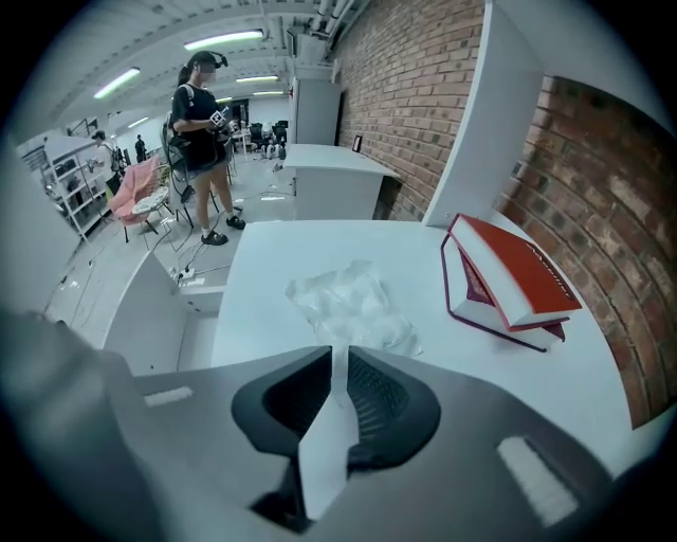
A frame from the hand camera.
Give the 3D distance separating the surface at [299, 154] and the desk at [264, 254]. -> Close to 41.7 inches.
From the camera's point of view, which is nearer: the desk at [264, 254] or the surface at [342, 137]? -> It looks like the desk at [264, 254] is nearer.
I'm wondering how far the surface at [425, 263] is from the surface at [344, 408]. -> I'd say 8.7 inches.
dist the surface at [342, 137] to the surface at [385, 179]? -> About 50.2 inches.
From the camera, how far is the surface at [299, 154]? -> Roughly 36.6 inches.
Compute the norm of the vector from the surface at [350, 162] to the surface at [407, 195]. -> roughly 15.3 inches
